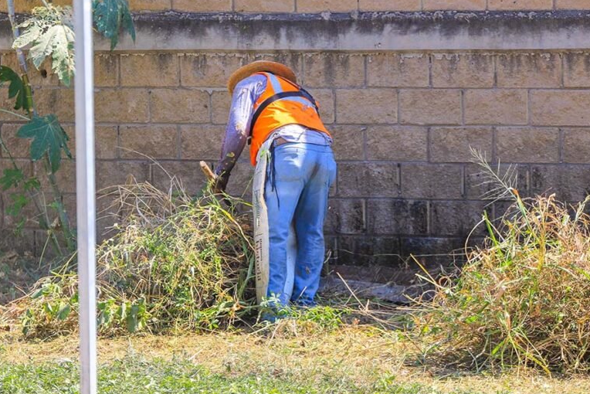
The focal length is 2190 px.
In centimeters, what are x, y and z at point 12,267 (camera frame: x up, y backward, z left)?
(-55, -1701, 219)

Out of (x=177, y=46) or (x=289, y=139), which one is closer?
(x=289, y=139)

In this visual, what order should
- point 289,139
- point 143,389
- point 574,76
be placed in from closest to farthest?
point 143,389 < point 289,139 < point 574,76

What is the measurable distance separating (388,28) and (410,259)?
1749 mm

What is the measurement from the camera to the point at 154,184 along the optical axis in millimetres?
17361

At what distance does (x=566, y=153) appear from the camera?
16143 millimetres

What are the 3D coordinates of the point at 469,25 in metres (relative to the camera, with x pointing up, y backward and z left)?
(1.25, -16.10, -1.28)

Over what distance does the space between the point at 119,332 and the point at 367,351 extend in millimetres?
1747

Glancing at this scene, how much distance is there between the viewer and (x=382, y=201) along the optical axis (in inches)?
658

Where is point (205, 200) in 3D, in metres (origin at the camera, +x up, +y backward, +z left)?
(-0.02, -14.87, 0.61)

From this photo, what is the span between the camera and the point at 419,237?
54.6ft

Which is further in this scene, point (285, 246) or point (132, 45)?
point (132, 45)

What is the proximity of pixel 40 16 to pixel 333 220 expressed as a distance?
2.84 meters

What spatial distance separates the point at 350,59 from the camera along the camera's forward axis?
16559 millimetres

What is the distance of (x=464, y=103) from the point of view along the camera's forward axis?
16336 millimetres

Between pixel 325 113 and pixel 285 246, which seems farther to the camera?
pixel 325 113

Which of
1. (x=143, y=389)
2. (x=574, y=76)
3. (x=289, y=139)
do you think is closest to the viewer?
(x=143, y=389)

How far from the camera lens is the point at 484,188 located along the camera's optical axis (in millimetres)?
16430

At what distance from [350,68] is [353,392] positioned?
631cm

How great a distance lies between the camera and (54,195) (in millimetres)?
16646

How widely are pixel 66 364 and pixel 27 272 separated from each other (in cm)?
508

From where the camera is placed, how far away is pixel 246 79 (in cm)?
1396

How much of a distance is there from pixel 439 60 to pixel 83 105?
28.7 ft
